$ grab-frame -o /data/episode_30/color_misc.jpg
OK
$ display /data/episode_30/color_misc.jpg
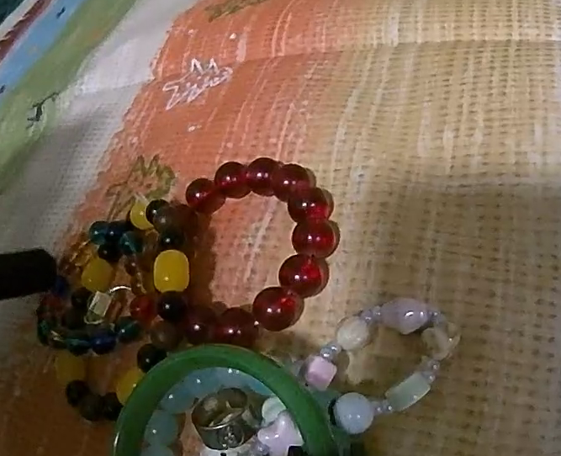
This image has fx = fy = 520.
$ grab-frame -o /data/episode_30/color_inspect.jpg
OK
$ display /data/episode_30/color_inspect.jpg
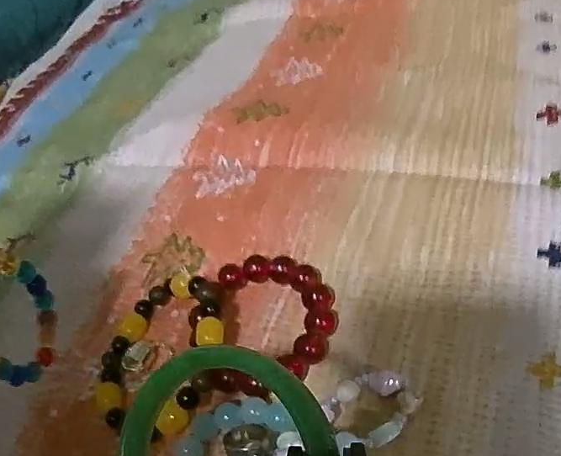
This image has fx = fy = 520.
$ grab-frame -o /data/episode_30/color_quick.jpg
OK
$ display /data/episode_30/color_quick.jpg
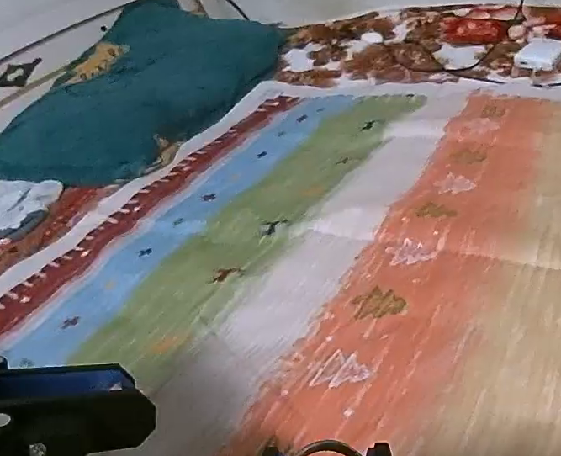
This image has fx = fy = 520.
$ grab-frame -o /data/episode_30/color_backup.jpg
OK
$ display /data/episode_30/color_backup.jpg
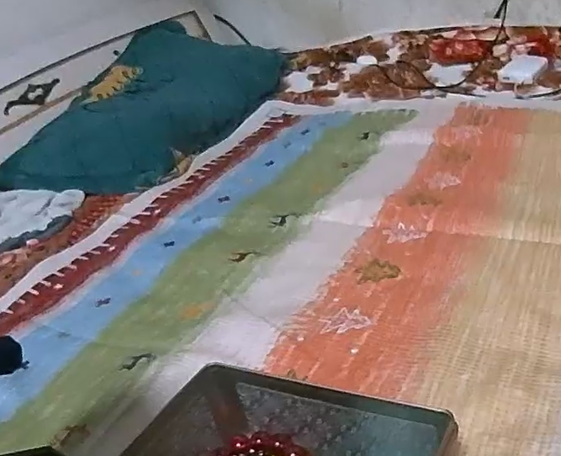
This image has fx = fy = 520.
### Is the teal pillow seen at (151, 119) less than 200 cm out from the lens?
Yep

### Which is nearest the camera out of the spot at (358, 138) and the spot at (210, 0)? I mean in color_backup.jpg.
spot at (358, 138)

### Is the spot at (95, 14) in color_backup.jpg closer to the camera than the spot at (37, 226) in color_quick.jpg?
Nope

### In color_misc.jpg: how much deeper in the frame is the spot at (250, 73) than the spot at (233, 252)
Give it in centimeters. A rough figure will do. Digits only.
6

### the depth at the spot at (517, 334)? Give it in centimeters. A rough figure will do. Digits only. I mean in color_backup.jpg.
32

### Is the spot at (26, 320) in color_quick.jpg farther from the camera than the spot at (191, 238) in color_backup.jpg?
Nope

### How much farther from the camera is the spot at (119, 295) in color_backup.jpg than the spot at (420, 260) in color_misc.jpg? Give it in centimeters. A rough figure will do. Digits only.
37

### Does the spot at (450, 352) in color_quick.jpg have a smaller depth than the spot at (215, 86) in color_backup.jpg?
Yep

